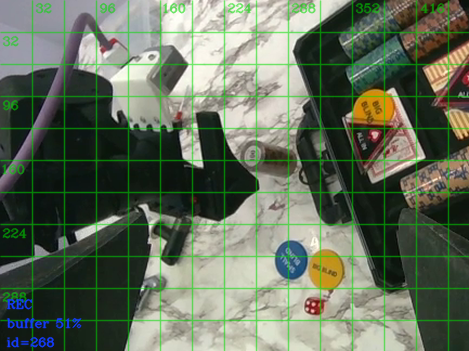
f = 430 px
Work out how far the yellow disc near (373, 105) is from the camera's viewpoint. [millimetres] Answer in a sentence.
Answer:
Its depth is about 479 mm.
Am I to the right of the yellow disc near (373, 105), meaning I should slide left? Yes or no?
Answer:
no
